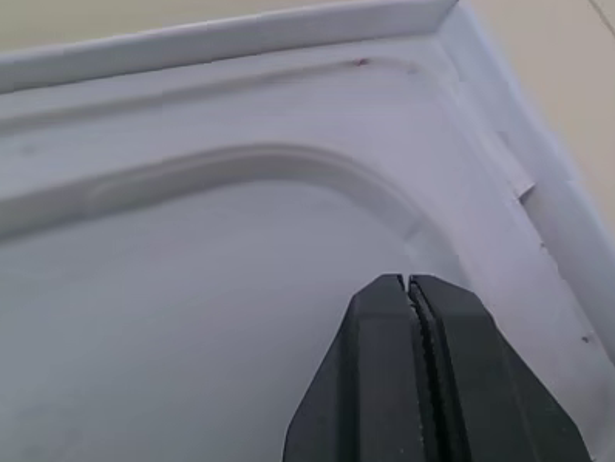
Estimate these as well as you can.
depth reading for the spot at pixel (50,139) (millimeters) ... 97
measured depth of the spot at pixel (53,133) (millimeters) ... 98
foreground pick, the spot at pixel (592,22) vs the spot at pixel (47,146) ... spot at pixel (47,146)
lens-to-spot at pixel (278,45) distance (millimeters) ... 120
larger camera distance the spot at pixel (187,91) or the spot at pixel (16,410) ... spot at pixel (187,91)
